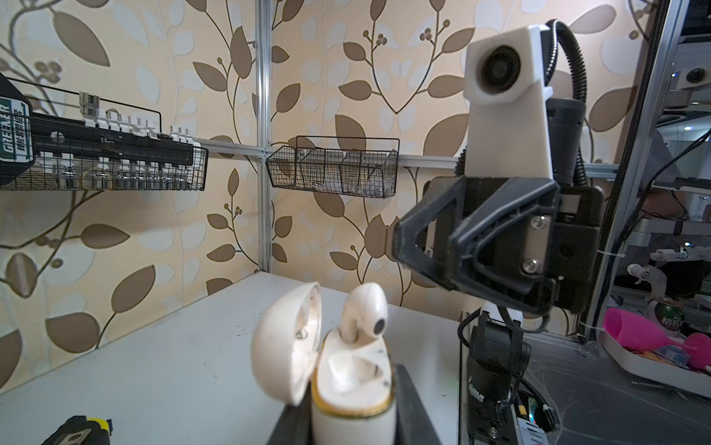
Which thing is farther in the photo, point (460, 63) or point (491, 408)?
point (460, 63)

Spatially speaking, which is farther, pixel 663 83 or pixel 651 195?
pixel 651 195

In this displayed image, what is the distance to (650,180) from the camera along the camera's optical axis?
1.894 feet

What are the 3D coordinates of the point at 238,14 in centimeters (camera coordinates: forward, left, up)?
(82.6, 35.8, 59.2)

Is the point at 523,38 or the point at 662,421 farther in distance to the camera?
the point at 662,421

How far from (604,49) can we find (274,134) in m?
0.919

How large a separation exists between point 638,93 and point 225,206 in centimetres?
108.5

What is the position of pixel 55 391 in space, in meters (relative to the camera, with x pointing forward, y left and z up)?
(0.442, 0.508, -0.267)

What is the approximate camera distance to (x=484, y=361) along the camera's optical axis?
43.2 centimetres

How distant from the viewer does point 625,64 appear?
0.592 metres

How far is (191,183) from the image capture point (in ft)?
1.854

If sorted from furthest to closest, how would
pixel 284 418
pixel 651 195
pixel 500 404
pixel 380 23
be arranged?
pixel 380 23 > pixel 651 195 > pixel 500 404 > pixel 284 418

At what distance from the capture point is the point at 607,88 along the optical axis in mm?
608

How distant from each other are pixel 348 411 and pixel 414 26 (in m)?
0.887

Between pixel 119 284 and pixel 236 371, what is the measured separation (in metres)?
0.347

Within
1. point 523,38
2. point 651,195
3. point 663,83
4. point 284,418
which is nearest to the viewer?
point 284,418

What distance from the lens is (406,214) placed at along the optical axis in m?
0.122

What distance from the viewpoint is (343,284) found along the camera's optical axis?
0.937m

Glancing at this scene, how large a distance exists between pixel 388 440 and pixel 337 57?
36.94 inches

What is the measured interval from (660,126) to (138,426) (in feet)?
3.598

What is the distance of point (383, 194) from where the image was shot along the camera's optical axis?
2.364 feet

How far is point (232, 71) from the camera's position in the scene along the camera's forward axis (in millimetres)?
825

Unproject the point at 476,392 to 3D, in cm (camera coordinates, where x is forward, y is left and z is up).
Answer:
(46.1, -21.3, -27.9)
